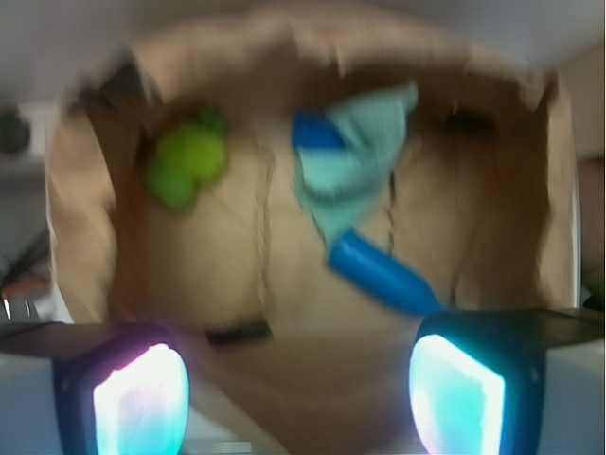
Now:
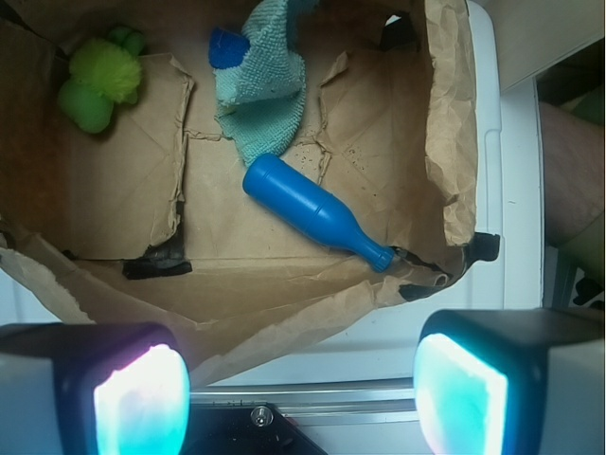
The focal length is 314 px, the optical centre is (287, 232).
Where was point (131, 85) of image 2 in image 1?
[217, 164]
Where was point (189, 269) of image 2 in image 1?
[270, 334]
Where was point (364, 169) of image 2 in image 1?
[432, 238]
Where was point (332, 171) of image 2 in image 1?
[402, 240]
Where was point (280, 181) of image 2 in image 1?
[366, 258]
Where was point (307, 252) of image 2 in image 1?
[381, 315]
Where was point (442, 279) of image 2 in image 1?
hidden
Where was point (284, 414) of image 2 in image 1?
out of view
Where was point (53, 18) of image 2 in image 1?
[145, 103]
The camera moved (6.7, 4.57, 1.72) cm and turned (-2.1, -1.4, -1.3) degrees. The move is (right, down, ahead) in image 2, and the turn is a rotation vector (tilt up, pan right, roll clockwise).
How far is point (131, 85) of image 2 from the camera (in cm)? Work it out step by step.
In image 1: (217, 164)
Lens distortion: too large to triangulate
Estimated depth ≈ 21.8 cm
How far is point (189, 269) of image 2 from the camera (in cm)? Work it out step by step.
In image 1: (270, 334)
Lens distortion: small
Corrected for the turn = (270, 334) rotated by (2.1, 1.4, 1.3) degrees = (276, 321)
Shift in x = 276 - 189 = 87 px
Pixels from centre = 276 - 287 = -11 px
Depth = (focal length · move right - pixels from centre · move ahead) / shift = (314 · 6.7 - (-11) · 1.72) / 87 = (2103.8 - (-18.92)) / 87 = 2122.72 / 87 = 24.4 cm
